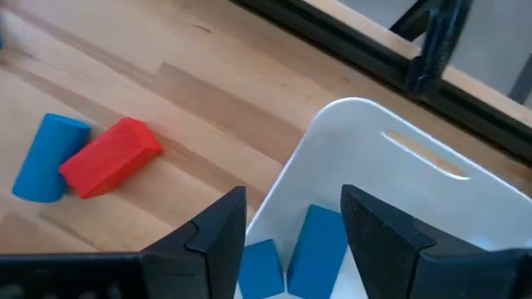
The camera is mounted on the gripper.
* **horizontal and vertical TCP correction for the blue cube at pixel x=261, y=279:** Left by 2 cm; down by 10 cm.
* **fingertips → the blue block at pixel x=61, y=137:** 19 cm.
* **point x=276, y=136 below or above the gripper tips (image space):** Above.
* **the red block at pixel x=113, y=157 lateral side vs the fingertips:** Left.
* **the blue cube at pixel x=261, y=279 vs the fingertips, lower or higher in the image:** Lower.
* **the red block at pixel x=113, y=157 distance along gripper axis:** 8 cm.
